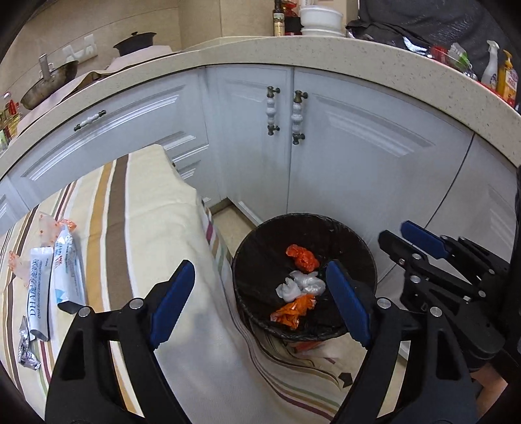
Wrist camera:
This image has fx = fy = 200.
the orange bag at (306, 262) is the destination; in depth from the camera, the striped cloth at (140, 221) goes farther
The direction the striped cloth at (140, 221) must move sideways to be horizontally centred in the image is right.
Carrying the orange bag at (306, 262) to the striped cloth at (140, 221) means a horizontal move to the left in the frame.
